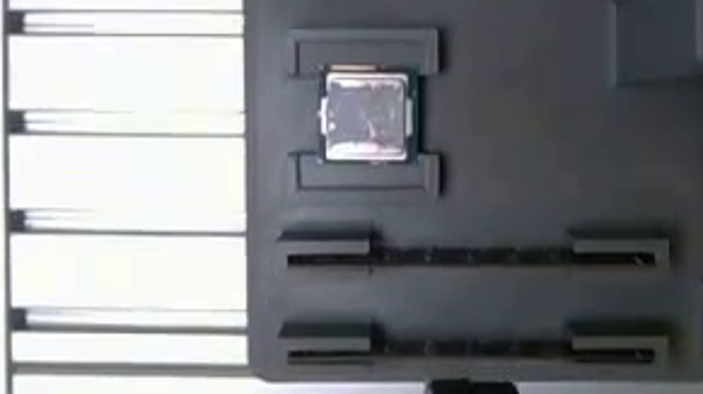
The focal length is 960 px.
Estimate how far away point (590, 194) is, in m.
0.37
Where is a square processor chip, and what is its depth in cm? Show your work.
Pixel: (368, 105)
Edge pixels: (320, 116), (414, 116)
Span in pixels = 414 - 320 = 94 px
True span ~ 3.5 cm
Depth = focal length * true span / span in pixels = 960 * 3.5 / 94 = 35.7 cm
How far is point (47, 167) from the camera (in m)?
0.38
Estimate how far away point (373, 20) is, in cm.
36.6
